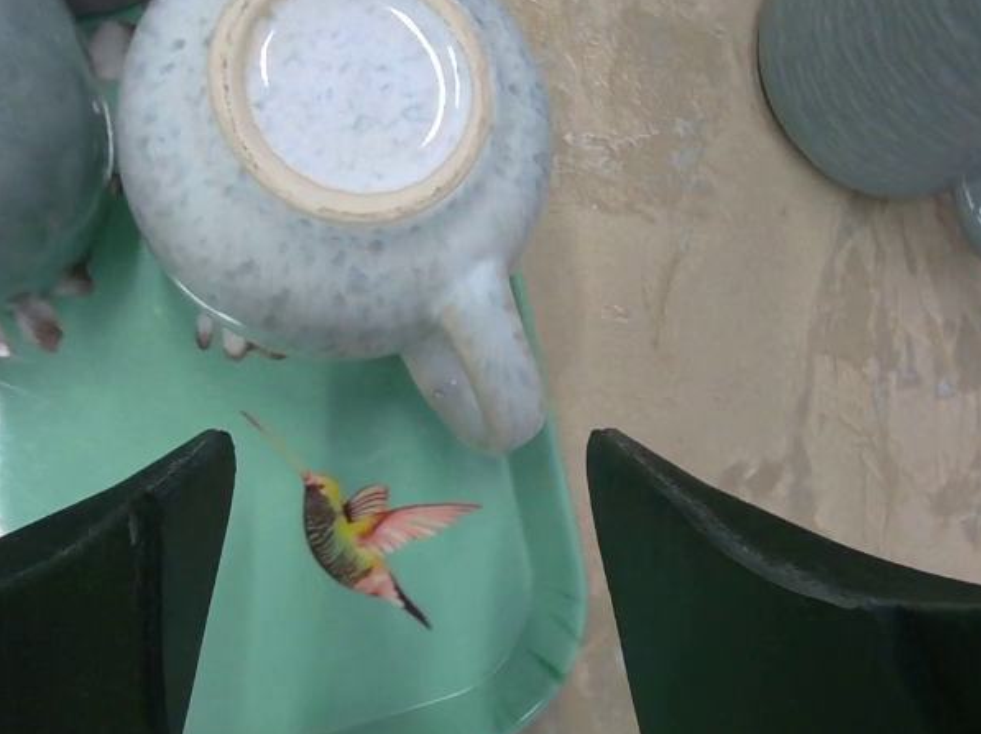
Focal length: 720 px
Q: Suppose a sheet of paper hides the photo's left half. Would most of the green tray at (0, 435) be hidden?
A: yes
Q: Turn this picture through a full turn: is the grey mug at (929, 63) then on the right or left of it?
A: right
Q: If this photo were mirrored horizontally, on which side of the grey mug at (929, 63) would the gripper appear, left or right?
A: right
